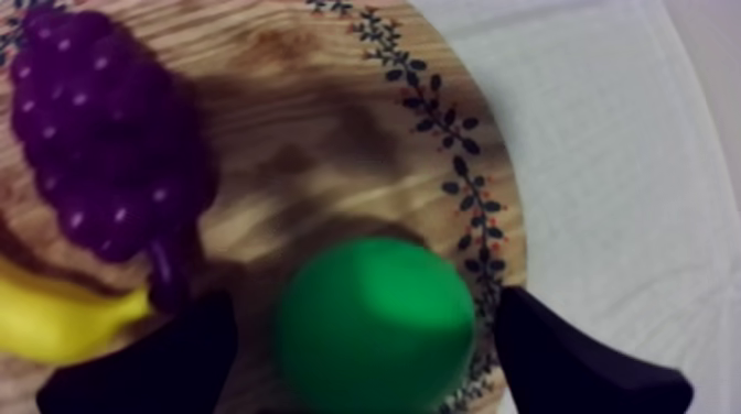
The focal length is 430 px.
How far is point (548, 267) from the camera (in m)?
0.20
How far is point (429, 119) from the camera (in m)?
0.17
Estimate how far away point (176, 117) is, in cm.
12.0
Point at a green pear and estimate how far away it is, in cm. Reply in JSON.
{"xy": [375, 326], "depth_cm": 11.2}
